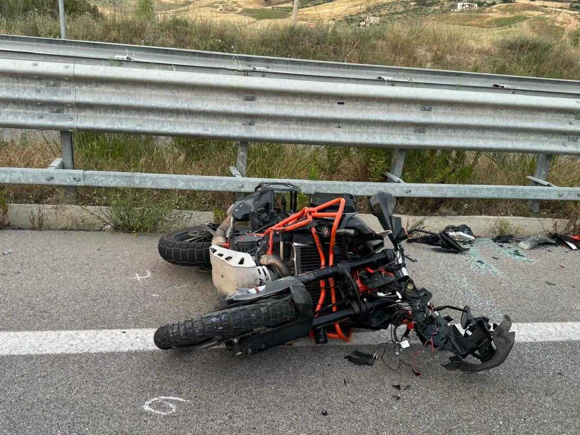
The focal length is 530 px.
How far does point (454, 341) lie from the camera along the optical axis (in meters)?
2.86

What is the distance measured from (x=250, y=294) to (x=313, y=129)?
2.44 meters

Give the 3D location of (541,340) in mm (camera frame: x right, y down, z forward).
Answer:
(1557, 759, 3325)

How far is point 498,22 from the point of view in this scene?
20.6 metres

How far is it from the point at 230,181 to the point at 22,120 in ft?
5.79

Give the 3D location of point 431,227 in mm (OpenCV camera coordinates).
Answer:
(1361, 94, 5124)

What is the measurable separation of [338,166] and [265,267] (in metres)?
2.69

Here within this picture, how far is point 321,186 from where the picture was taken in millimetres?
4801

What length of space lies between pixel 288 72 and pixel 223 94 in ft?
23.4

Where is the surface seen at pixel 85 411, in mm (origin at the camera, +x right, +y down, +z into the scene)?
(-908, 859, 2331)

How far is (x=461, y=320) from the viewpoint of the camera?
10.2ft

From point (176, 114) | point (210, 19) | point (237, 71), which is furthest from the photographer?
point (210, 19)

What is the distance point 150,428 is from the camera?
2270 millimetres

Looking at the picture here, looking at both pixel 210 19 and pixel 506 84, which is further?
pixel 210 19

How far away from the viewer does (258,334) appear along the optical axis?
106 inches

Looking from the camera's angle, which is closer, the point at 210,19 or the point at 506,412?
the point at 506,412

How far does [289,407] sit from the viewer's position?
2.51 meters

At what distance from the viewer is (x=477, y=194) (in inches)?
206

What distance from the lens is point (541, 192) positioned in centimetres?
535

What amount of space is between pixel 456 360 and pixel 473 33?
17.2 m

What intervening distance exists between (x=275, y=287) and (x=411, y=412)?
89 cm

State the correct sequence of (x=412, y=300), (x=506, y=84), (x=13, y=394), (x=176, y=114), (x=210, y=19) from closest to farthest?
(x=13, y=394)
(x=412, y=300)
(x=176, y=114)
(x=506, y=84)
(x=210, y=19)

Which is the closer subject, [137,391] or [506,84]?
[137,391]
